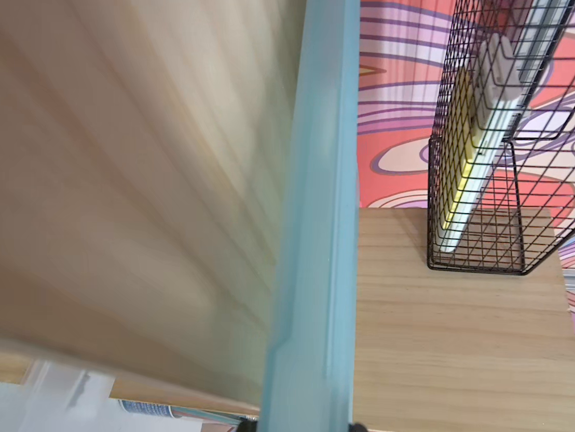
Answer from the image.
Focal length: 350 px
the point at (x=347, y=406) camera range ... 7 cm
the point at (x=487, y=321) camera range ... 28 cm
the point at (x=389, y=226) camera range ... 35 cm
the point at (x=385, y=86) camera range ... 40 cm
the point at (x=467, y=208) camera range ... 25 cm
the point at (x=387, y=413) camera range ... 27 cm
